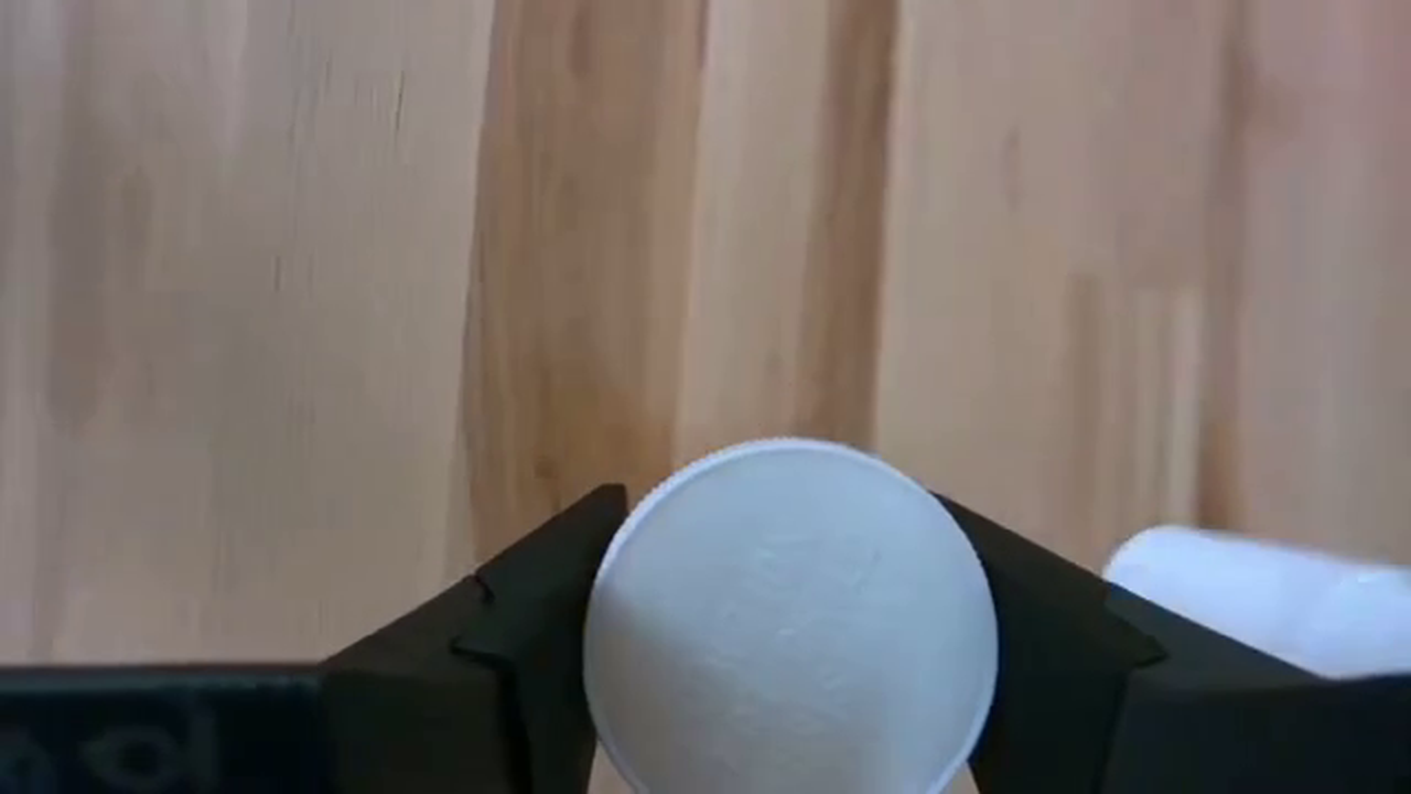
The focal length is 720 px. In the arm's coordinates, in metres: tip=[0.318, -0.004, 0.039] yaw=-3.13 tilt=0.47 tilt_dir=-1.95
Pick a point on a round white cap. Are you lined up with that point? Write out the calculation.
Round white cap: pixel (790, 647)
Going straight down, the gripper lands at: (775, 528)
Error right in the image ≈ -0.007 m, ignoring height (the point only appears right of the landing spot because of the viewpoint)
Error up in the image ≈ -0.011 m
Image right, in the arm's axes = (cos(yaw), sin(yaw)) = (cos(-3.13), sin(-3.13)) = (-1.000, -0.012)
Image up, in the arm's axes = (-sin(yaw), cos(yaw)) = (0.012, -1.000)
Move = error right × image right + error up × image up = -0.007 × (-1.000, -0.012) + (-0.011) × (0.012, -1.000) = (0.007, 0.011) m
Goal = tip + move = (0.318, -0.004) + (0.007, 0.011) = (0.325, 0.007) m
Length of the move = √(0.007² + 0.011²) = 0.013 m
Lined up (within 0.02 m)? 0.013 < 0.02, so yes
